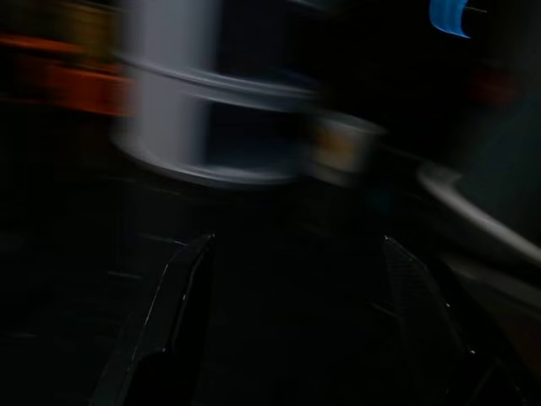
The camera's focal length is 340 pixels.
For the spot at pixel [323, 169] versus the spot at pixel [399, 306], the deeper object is the spot at pixel [323, 169].
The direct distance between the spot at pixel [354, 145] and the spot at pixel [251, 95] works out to 16.3 centimetres.
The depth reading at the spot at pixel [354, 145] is 43.9 centimetres.
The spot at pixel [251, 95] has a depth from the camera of 34.4 centimetres.
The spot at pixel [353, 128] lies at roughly 42.9 centimetres from the camera.
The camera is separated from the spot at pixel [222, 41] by 32.8 centimetres.
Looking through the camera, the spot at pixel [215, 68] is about 33.6 centimetres away.
